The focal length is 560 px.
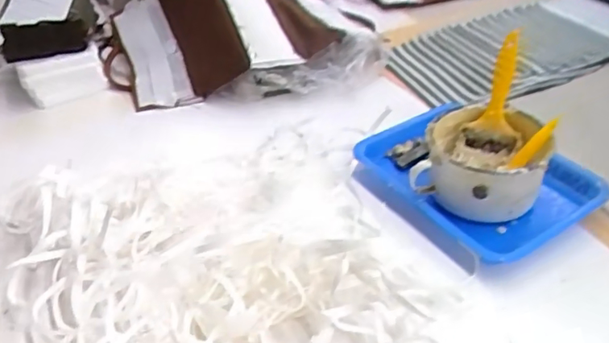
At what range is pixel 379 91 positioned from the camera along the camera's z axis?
3.115ft

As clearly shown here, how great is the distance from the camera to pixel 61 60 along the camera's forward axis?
978mm

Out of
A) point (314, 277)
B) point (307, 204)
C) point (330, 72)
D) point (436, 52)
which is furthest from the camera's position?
point (436, 52)

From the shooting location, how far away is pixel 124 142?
0.968 meters

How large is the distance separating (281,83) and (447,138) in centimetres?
31.9

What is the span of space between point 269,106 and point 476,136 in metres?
0.372

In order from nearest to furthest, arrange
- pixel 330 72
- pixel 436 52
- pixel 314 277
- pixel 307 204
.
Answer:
pixel 314 277 → pixel 307 204 → pixel 330 72 → pixel 436 52

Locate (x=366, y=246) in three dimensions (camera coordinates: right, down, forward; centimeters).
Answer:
(6.0, 7.2, 53.2)

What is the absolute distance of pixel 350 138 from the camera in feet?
2.704

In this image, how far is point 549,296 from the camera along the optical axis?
61.4 centimetres

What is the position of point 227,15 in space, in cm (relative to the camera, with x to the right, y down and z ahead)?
(-13.4, -27.1, 96.9)

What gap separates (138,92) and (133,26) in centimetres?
15.5

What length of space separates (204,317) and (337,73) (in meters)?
0.515

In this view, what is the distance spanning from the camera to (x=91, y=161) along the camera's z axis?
0.957 m

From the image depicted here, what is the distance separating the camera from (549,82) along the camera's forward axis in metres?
0.905

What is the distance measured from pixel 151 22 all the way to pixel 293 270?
665 millimetres

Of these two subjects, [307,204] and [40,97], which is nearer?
[307,204]

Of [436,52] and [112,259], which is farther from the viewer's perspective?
[436,52]

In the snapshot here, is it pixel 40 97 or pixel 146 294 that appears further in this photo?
pixel 40 97

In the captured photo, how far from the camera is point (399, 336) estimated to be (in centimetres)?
52.9

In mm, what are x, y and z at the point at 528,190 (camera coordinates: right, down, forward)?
(254, 22, 634)

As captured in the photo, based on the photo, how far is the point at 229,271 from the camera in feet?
1.872

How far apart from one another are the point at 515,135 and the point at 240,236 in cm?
37.2
